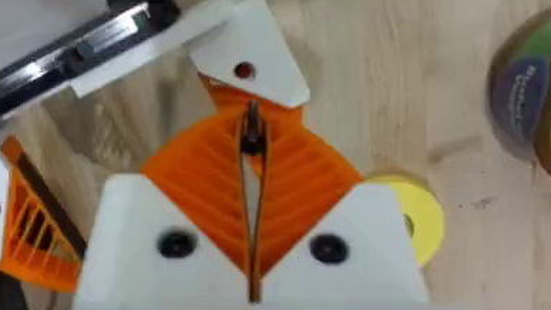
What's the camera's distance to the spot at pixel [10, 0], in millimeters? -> 155 millimeters.
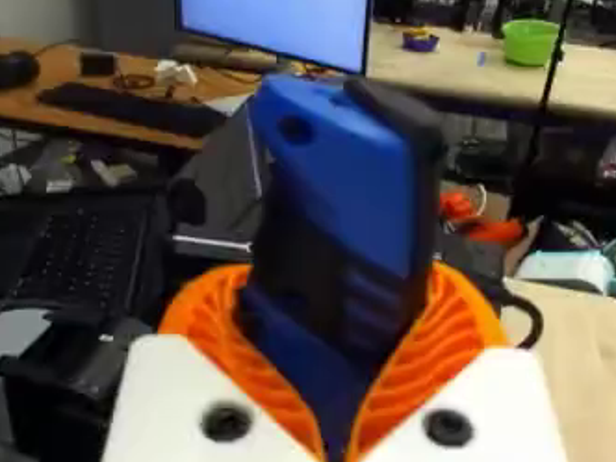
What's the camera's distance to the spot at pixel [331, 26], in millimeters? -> 1558 millimeters.
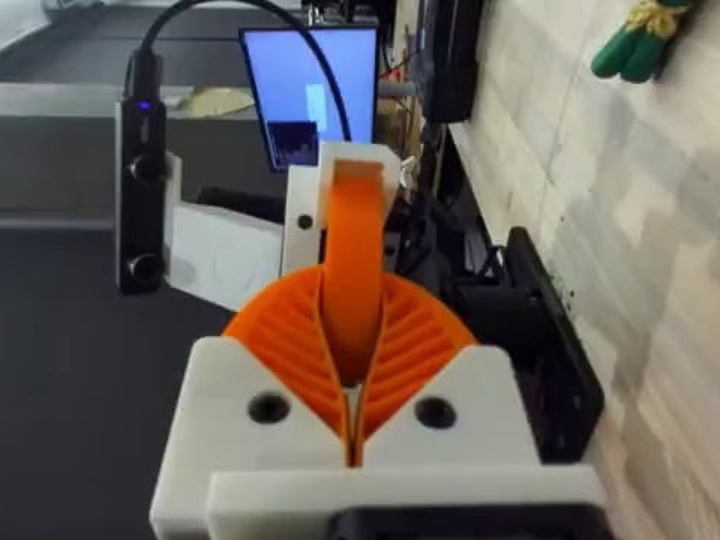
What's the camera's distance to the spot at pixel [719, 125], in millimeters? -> 252 millimeters.
